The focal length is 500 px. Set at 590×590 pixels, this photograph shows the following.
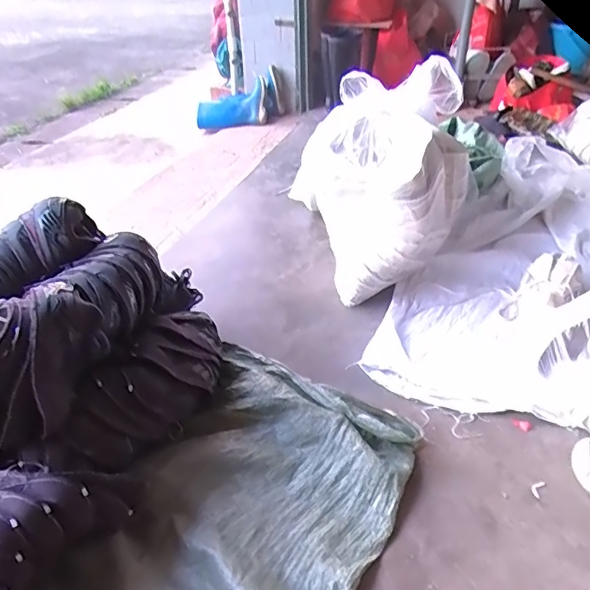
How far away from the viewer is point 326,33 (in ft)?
8.08

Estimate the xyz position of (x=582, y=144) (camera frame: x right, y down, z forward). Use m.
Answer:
(1.093, -0.574, 1.913)

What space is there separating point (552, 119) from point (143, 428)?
2184mm

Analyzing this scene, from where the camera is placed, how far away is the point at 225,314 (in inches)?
47.33

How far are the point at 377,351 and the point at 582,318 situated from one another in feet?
1.35

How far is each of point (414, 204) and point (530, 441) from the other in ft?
1.87

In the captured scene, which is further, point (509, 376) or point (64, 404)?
point (509, 376)

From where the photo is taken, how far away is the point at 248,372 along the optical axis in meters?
1.04

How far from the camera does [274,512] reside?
0.84m

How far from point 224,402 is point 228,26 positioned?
7.388ft

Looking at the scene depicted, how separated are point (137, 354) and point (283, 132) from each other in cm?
184.2

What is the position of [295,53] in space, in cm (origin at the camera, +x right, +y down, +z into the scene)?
(0.2, -119.6, 249.4)

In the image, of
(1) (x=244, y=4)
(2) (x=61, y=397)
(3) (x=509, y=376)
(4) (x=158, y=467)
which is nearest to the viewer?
(2) (x=61, y=397)

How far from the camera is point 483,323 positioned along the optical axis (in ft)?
4.01

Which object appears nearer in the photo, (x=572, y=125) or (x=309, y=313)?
(x=309, y=313)

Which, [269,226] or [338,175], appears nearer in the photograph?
[338,175]

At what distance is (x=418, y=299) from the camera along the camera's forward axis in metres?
1.30

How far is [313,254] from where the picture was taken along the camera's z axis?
1.50m

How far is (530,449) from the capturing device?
92.6 cm

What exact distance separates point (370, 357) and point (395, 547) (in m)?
0.42

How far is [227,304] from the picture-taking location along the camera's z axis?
124.1 cm

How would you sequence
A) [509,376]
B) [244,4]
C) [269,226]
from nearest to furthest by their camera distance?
[509,376] → [269,226] → [244,4]

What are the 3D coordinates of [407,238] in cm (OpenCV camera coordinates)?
(27.0, -13.6, 121.2)
